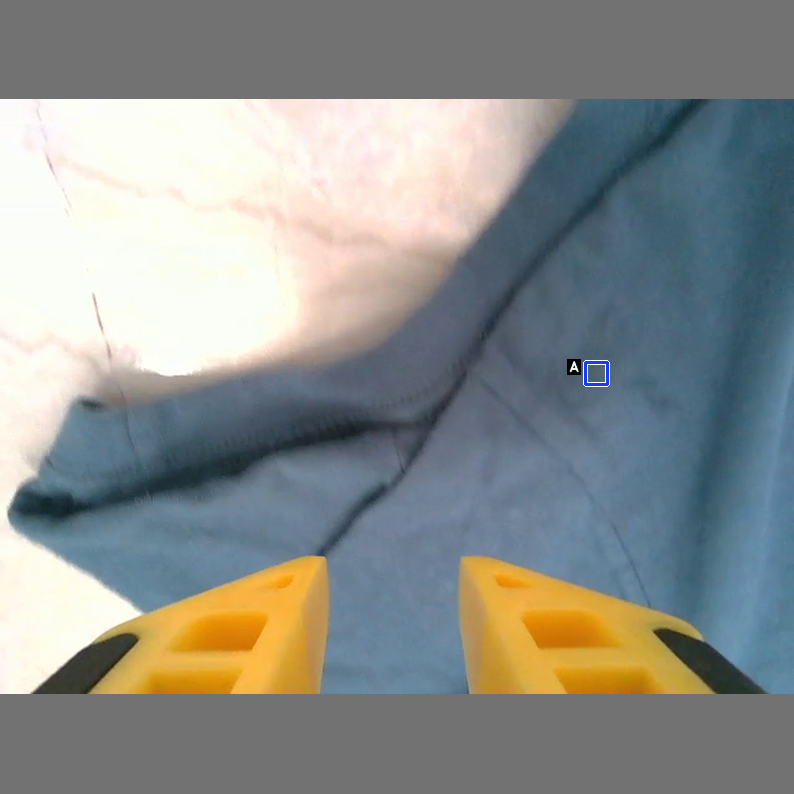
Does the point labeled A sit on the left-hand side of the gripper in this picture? no
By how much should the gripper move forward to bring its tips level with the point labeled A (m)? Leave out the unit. 0.05
